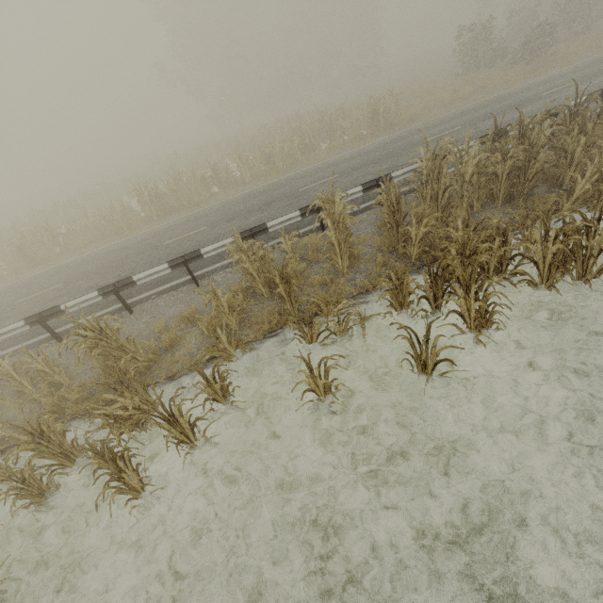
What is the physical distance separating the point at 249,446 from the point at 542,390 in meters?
4.70

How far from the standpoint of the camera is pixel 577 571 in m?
3.07

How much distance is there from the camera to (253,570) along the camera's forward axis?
384cm

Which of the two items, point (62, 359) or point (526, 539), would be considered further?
point (62, 359)

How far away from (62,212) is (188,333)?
24.3 metres

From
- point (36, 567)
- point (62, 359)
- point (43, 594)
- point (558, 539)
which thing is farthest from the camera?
point (62, 359)

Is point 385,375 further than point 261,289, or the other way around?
point 261,289

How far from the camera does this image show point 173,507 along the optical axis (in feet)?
15.6

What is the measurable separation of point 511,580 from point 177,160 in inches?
1301

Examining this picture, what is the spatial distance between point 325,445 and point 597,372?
4.17 m

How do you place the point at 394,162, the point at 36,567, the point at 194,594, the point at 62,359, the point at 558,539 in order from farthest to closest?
the point at 394,162, the point at 62,359, the point at 36,567, the point at 194,594, the point at 558,539

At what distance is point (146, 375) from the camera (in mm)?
6395

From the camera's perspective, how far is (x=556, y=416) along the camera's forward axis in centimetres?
417

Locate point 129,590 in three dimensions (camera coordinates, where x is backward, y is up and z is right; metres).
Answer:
(-4.05, -3.88, -2.31)

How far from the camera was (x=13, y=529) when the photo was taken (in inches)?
206

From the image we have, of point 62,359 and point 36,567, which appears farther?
point 62,359

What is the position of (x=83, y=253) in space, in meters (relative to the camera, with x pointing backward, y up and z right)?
(-15.06, 2.38, -10.90)

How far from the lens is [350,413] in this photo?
16.9 feet
